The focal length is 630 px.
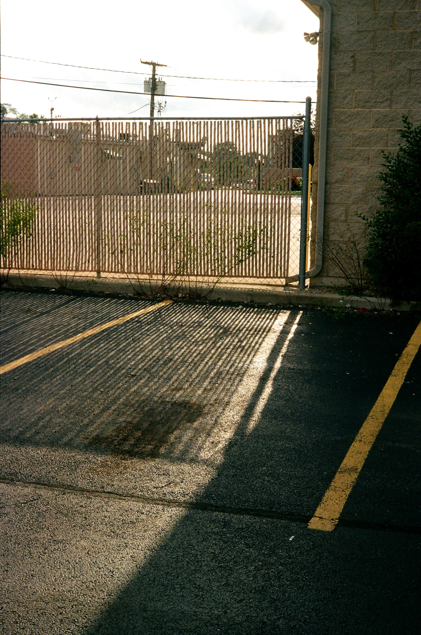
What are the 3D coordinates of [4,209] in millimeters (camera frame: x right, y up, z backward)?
(-3434, 1802, -10484)

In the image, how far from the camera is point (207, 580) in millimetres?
2875

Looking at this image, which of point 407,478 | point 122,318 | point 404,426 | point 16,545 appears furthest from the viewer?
point 122,318

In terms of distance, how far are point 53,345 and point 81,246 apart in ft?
11.9

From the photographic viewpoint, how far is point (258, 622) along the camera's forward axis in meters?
2.60

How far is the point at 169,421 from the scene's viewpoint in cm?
482

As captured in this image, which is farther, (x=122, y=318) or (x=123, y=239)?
(x=123, y=239)

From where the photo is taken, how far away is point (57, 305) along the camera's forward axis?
351 inches

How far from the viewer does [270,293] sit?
9000 mm

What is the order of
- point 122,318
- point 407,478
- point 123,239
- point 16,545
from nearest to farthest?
point 16,545
point 407,478
point 122,318
point 123,239

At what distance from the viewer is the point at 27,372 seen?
594cm

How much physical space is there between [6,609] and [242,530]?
47.5 inches

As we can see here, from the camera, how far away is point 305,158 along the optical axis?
8.62 metres

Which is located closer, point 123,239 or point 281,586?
point 281,586

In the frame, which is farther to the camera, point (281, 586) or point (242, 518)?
point (242, 518)

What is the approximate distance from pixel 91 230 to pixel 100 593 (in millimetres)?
7820

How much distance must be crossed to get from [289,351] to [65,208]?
508 cm

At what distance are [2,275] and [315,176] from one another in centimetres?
533

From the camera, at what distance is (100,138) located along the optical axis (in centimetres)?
965

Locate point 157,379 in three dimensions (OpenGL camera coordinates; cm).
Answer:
(-49, -57, -582)

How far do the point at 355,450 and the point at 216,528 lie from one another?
1.37 metres

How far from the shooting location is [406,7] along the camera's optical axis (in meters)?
8.41

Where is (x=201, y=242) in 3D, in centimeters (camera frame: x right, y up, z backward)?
(-13, 114, -946)
